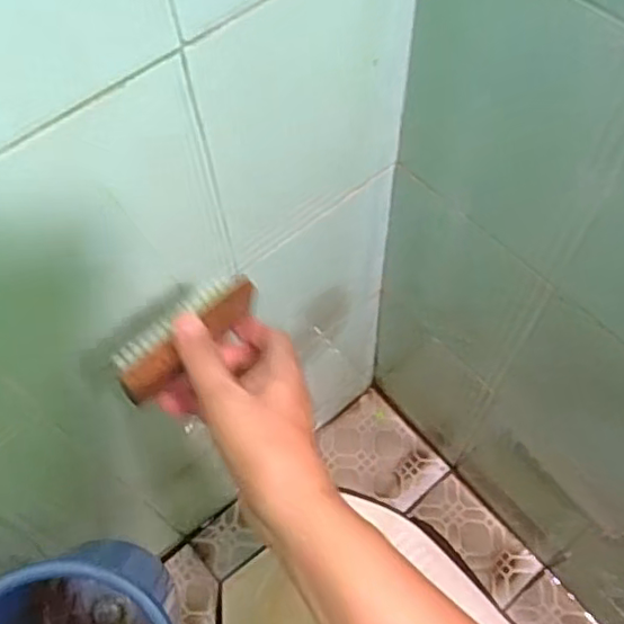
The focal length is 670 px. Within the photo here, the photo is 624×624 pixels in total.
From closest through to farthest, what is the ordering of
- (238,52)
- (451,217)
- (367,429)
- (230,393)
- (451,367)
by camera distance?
(230,393)
(238,52)
(451,217)
(451,367)
(367,429)

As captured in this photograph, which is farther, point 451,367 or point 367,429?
point 367,429

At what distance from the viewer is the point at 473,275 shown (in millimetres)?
692

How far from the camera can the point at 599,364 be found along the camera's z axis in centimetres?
60.9

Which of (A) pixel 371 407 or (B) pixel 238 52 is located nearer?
(B) pixel 238 52

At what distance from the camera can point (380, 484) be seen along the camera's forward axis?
112.8 centimetres

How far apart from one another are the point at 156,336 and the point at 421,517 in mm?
810

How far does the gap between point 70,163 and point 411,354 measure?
2.192 feet

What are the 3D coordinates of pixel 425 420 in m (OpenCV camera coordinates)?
(0.195, 0.188, 1.153)

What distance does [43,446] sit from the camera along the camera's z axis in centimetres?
60.2

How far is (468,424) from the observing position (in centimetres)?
96.9

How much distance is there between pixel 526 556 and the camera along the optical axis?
3.496 feet

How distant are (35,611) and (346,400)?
0.738m

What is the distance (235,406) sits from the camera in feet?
1.205

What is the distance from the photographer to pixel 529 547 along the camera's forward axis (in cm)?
106.6

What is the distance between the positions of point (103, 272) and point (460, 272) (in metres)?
0.384

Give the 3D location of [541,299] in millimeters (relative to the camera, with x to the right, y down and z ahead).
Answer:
(214, -12, 623)

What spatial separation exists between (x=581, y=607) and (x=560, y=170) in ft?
2.616

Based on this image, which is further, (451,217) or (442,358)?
(442,358)

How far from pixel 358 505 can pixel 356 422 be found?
0.156m

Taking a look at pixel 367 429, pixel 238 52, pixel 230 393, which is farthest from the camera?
pixel 367 429

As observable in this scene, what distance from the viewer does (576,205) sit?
1.696 ft

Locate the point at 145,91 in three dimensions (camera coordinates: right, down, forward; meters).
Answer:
(-0.099, -0.131, 0.397)
